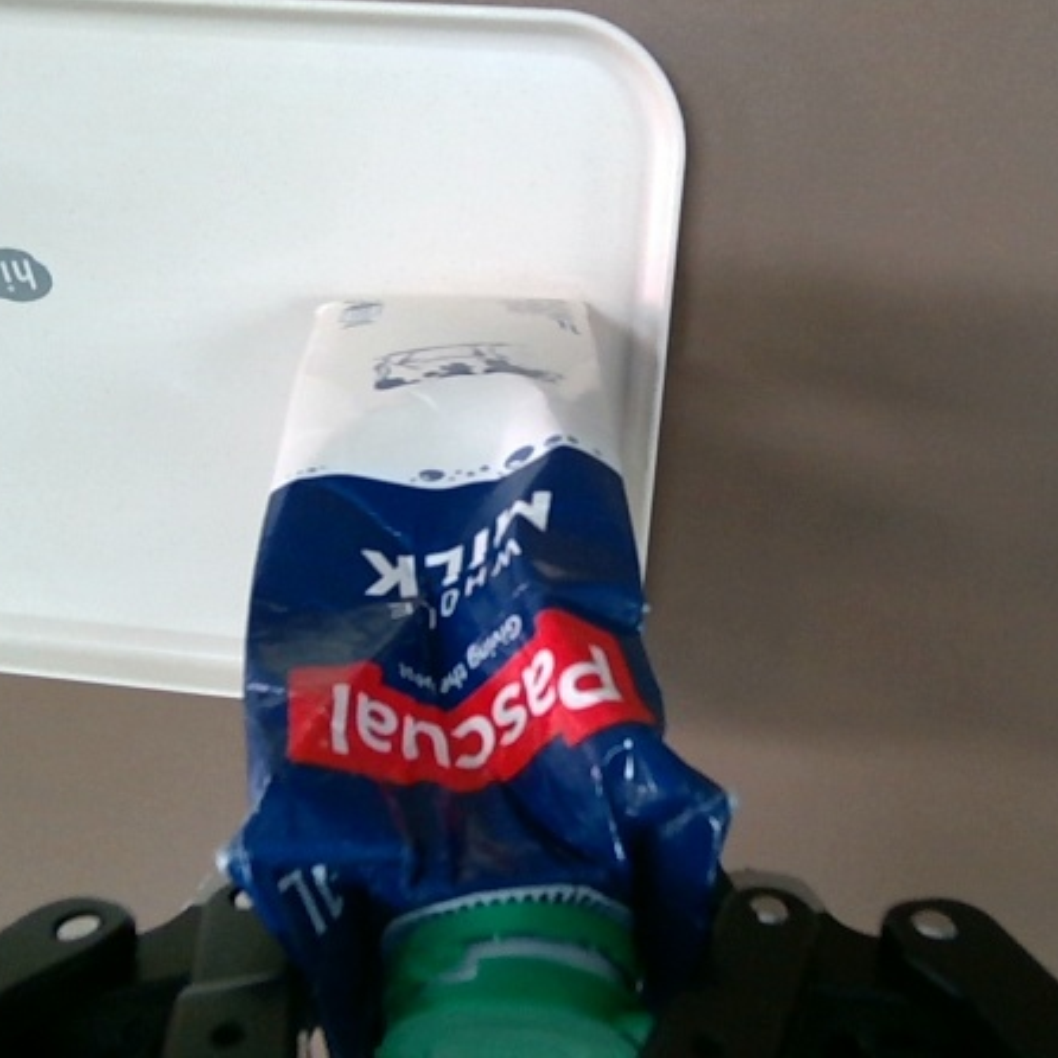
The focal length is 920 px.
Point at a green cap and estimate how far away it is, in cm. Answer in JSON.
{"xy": [501, 973], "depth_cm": 9.9}
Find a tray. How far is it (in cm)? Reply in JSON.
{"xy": [93, 202], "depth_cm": 27.0}
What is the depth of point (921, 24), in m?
0.232
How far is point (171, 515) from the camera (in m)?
0.311
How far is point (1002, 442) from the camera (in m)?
0.273
